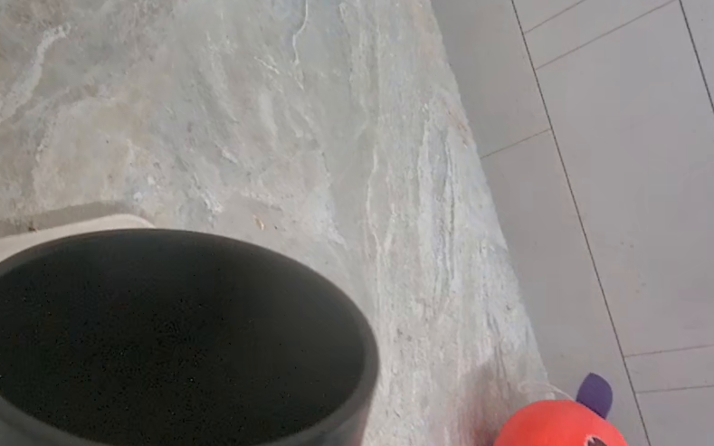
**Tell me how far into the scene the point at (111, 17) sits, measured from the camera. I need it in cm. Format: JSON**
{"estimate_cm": 39.4}

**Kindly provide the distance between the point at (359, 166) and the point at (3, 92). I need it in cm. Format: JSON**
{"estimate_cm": 31.5}

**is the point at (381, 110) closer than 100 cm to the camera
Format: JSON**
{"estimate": true}

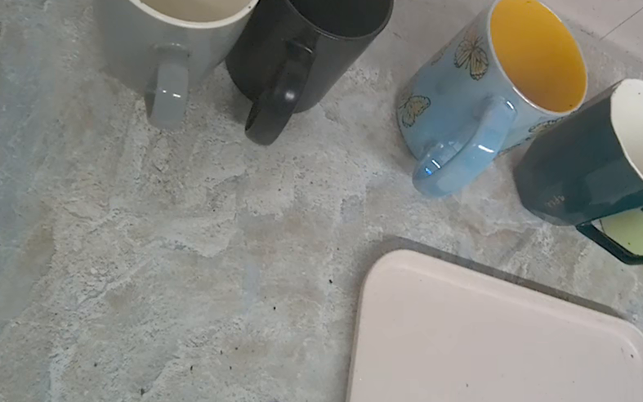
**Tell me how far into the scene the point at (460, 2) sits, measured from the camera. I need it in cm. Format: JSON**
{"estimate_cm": 48.8}

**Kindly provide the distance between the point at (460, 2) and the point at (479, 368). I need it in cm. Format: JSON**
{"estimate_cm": 29.9}

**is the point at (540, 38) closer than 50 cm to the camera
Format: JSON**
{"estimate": true}

